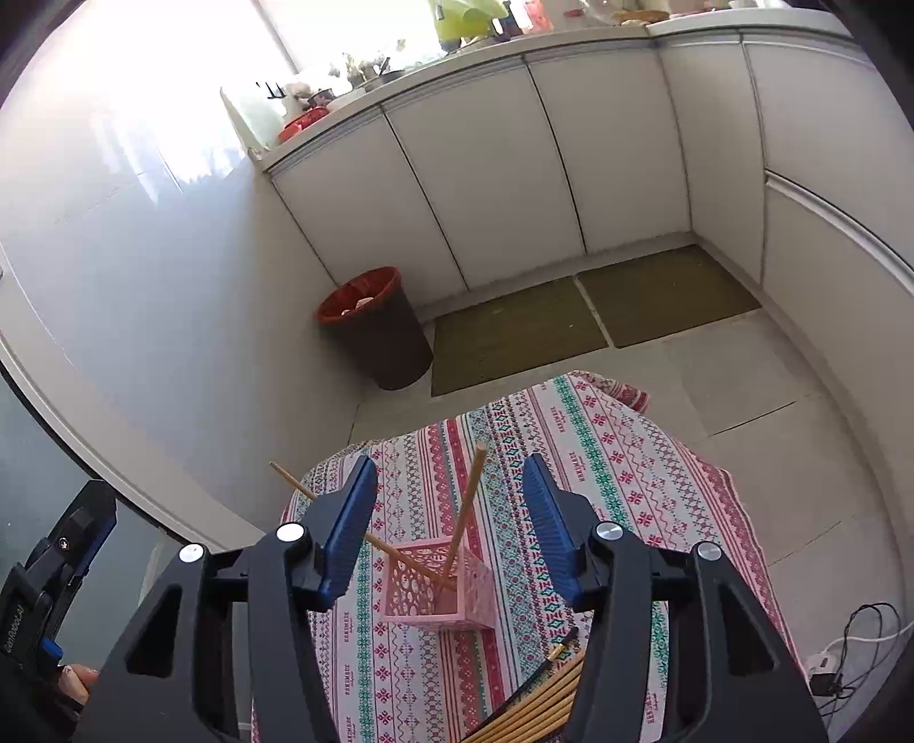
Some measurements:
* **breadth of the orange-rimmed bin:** 22.1 cm.
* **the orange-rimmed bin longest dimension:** 37.2 cm.
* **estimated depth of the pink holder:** 27.1 cm.
